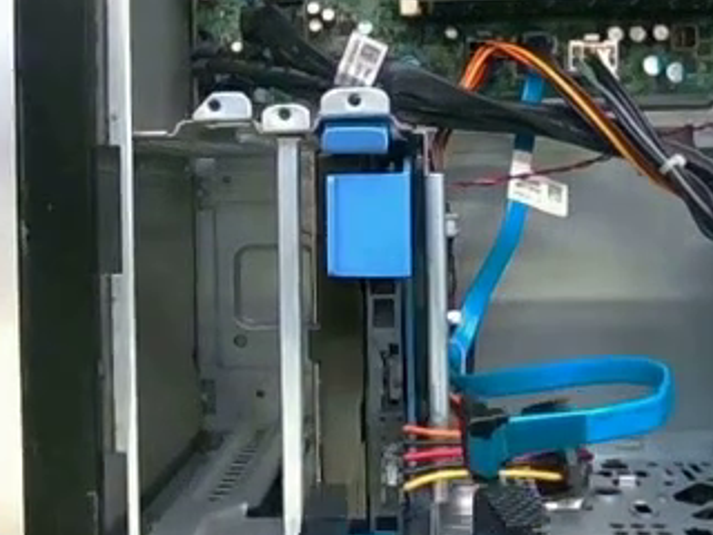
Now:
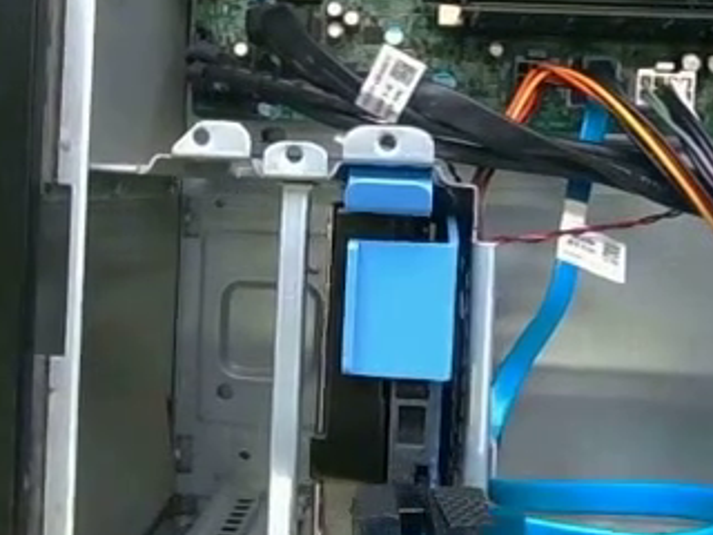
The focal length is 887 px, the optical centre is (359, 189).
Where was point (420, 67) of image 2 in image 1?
[383, 49]
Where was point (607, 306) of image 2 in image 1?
[561, 245]
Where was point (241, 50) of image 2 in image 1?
[237, 47]
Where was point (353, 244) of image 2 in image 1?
[330, 178]
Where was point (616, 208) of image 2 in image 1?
[557, 157]
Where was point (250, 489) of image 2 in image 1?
[266, 420]
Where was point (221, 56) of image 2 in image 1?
[221, 52]
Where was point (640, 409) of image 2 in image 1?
[596, 332]
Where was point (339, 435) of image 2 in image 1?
[332, 326]
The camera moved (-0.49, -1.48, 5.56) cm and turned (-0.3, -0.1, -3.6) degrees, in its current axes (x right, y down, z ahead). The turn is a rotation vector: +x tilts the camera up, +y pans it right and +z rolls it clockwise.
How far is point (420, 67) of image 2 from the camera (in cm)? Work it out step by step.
In image 1: (383, 49)
Lens distortion: small
With the camera's turn undone = (383, 49) rotated by (0.3, 0.1, 3.6) degrees = (393, 46)
Shift in x = 393 - 420 = -27 px
Pixels from centre = 393 - 359 = 34 px
Depth = (focal length * move right - pixels from centre * move ahead) / shift = (887 * (-0.49) - 34 * 5.56) / (-27) = (-434.63 - 189.04) / (-27) = -623.67 / (-27) = 23.1 cm
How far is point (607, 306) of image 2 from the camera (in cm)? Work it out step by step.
In image 1: (561, 245)
Lens distortion: small
With the camera's turn undone = (561, 245) rotated by (0.3, 0.1, 3.6) degrees = (559, 253)
Shift in y = 253 - 306 = -53 px
Pixels from centre = 253 - 189 = 64 px
Depth = (focal length * move down - pixels from centre * move ahead) / shift = (887 * (-1.48) - 64 * 5.56) / (-53) = (-1312.76 - 355.84) / (-53) = -1668.6 / (-53) = 31.5 cm
